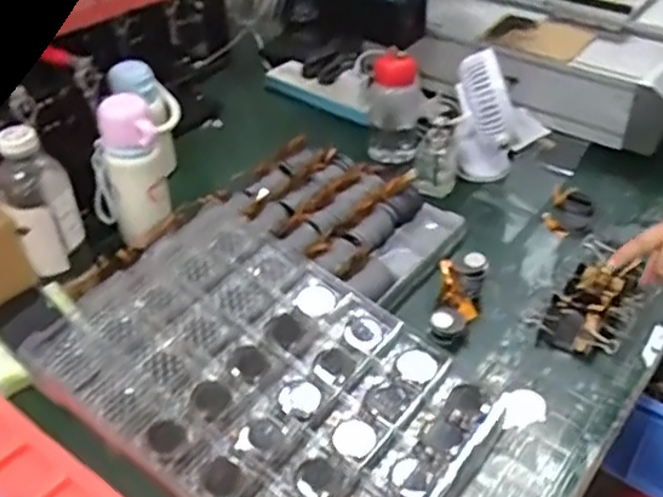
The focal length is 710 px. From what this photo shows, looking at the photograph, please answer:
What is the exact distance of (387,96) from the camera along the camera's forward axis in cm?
115.3

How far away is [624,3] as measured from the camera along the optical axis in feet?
4.007

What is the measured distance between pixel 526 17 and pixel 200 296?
0.862m

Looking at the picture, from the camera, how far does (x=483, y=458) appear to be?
2.438 ft

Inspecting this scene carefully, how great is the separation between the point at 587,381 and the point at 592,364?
0.028 meters

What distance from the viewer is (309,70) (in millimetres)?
1400

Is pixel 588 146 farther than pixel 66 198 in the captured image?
Yes

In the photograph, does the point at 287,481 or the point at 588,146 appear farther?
the point at 588,146

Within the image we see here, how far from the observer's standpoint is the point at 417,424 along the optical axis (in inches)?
29.23

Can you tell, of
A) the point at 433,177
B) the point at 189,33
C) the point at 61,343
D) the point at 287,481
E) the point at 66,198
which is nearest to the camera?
the point at 287,481

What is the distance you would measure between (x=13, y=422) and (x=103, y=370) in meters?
0.113

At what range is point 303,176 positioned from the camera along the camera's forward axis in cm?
105.1

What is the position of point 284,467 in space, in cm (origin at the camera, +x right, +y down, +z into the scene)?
(-4.6, 21.3, 69.7)

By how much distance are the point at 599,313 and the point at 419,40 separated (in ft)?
2.117

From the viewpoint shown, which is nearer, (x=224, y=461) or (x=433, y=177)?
(x=224, y=461)

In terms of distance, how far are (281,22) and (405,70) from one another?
1.768ft

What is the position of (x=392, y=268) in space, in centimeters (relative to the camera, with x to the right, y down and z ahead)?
(8.1, 2.7, 94.9)

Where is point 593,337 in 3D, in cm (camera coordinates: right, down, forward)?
(30.8, 10.5, 83.5)

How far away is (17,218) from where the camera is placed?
2.822 ft

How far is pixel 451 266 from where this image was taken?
0.895 m

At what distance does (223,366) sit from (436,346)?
0.789 feet

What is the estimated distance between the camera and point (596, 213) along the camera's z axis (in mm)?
1087

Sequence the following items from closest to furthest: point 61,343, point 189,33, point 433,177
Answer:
point 61,343 → point 433,177 → point 189,33
